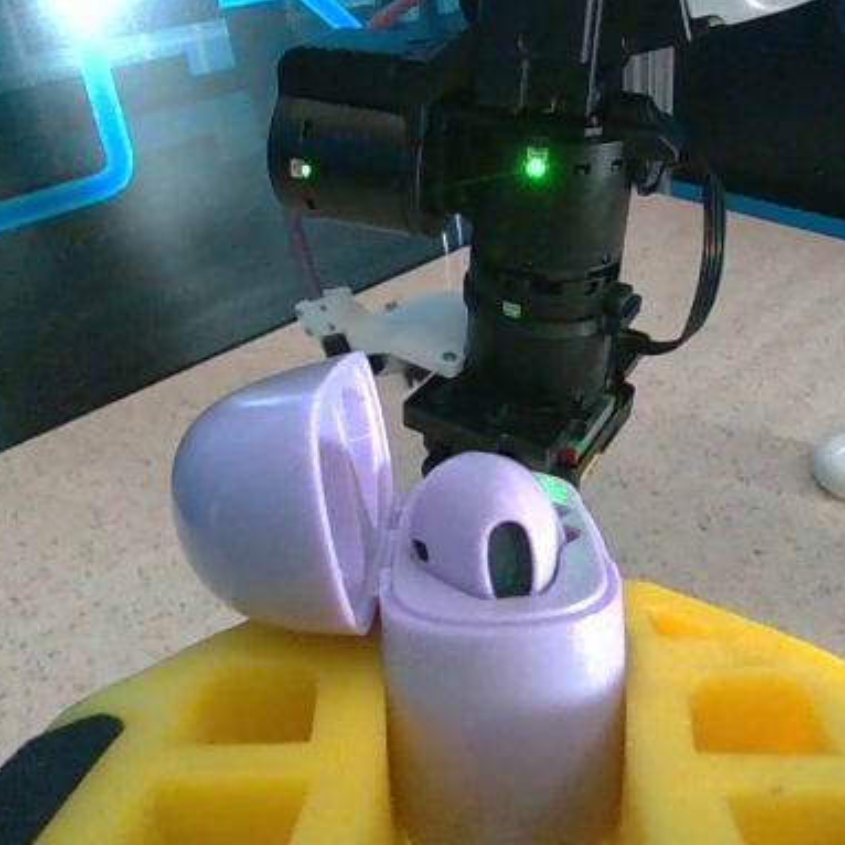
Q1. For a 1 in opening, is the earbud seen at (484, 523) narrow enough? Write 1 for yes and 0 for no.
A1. 1

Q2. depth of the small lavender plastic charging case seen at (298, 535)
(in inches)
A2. 2.4 in

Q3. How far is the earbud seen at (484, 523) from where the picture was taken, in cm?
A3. 6.6 cm

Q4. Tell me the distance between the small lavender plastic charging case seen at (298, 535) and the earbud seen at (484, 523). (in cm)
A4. 1.4 cm

